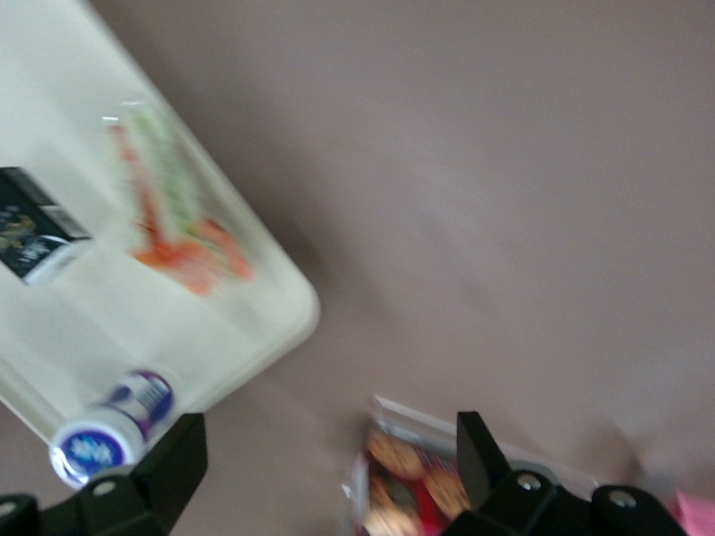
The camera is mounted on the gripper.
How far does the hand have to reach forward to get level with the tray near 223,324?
0.199 m ahead.

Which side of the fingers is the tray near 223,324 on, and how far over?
0.106 m to the left or so.

